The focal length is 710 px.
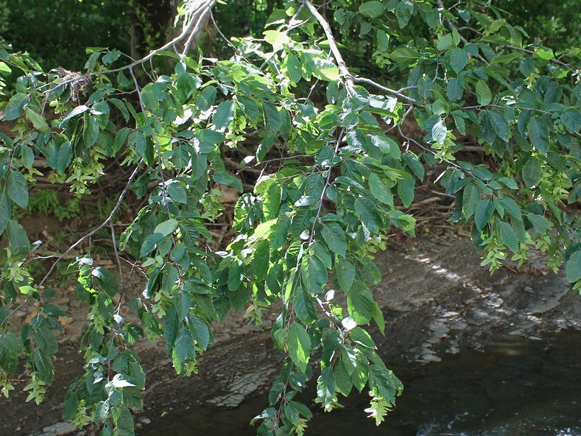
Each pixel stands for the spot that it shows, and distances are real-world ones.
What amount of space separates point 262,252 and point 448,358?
3951 millimetres

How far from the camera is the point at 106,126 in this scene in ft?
7.19

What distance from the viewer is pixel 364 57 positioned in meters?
7.41

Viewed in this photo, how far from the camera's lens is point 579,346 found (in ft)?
18.1

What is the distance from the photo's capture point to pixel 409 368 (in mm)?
5092

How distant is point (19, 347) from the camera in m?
2.23

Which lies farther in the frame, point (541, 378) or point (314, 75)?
point (541, 378)

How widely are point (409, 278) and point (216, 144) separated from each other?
4685 millimetres

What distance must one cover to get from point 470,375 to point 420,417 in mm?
766

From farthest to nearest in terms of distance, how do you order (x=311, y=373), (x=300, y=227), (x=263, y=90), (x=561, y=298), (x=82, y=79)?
(x=561, y=298) > (x=311, y=373) > (x=82, y=79) > (x=263, y=90) > (x=300, y=227)

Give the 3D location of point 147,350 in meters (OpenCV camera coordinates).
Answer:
(-1.00, 0.93, 5.05)

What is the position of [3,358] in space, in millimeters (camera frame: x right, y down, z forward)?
(-865, 424, 2202)

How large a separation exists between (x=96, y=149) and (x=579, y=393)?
3.84 meters

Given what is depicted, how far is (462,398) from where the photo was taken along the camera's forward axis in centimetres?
469

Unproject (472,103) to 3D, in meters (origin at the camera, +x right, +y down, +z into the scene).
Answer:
(0.77, -0.49, 2.98)

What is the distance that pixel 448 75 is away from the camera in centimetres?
233

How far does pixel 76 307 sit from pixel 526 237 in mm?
4097

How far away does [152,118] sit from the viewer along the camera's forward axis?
2089 millimetres

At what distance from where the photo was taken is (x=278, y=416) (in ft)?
6.82

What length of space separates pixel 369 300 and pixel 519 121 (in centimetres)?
81

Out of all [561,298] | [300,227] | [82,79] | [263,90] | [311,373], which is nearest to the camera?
[300,227]

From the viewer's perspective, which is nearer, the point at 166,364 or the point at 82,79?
the point at 82,79
